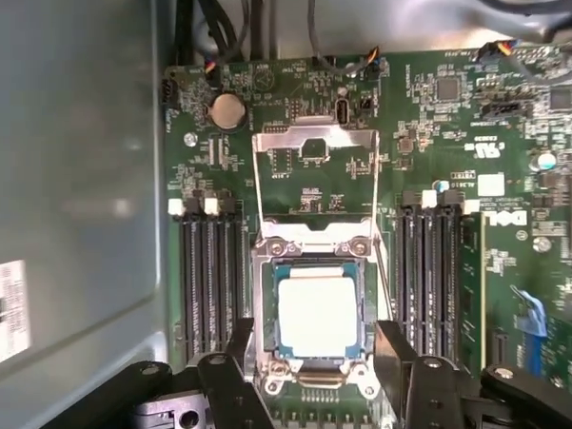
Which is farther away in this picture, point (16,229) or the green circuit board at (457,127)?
the green circuit board at (457,127)
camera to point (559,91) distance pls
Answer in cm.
20.0 centimeters
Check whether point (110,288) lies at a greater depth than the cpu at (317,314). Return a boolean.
false
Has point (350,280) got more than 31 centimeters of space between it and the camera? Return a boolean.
false
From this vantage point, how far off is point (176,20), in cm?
23.8 centimeters
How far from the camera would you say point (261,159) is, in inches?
8.5 inches
